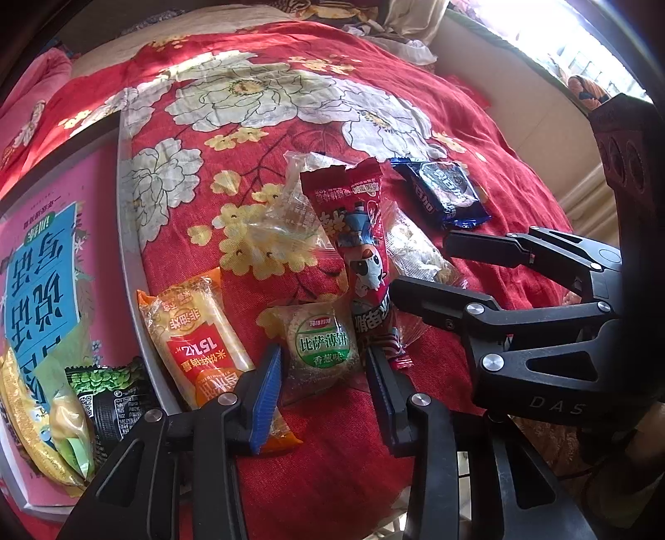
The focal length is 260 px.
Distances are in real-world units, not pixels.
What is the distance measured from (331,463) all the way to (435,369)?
7.8 centimetres

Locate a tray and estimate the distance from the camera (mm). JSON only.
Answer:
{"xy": [125, 233], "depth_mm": 110}

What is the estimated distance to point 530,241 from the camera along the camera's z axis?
0.114 metres

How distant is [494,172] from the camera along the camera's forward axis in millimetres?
220

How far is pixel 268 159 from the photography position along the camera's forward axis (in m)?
0.159

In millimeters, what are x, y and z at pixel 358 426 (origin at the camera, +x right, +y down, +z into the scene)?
(16, 73, 116)

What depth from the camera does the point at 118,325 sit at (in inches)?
4.32

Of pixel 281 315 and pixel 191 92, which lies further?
pixel 191 92

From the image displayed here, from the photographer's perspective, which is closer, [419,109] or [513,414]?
[513,414]

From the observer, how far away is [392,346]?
0.124 meters

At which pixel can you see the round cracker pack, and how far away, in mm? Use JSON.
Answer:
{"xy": [320, 349], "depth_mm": 109}

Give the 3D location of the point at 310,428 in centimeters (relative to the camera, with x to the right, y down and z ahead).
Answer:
(-0.8, 7.1, 11.3)

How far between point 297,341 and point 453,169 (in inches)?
7.18

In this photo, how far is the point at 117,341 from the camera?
0.106m

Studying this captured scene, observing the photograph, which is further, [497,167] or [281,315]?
[497,167]

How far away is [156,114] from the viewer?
17.7cm

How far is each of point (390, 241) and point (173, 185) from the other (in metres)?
0.151

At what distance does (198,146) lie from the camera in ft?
0.533

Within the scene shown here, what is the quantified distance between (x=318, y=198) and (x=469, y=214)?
0.423 feet
